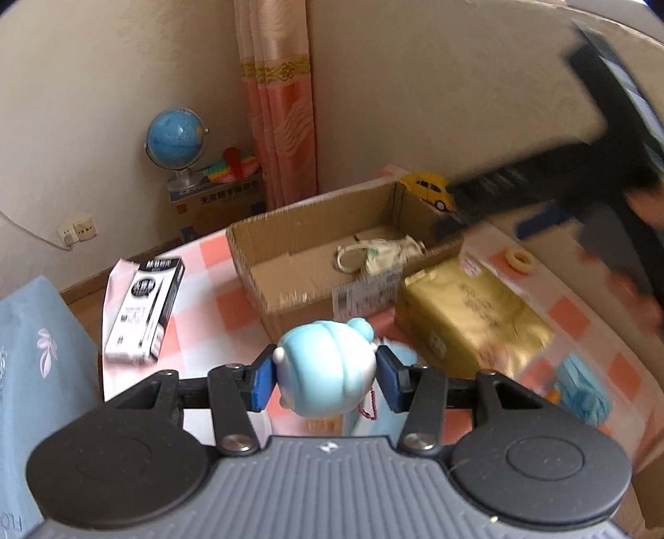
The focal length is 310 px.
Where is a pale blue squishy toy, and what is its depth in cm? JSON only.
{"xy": [328, 369], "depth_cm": 11.6}
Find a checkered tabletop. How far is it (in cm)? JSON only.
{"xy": [208, 299], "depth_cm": 35.3}
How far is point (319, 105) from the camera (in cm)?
76.7
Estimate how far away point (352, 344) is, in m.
0.124
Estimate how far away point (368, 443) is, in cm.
6.0
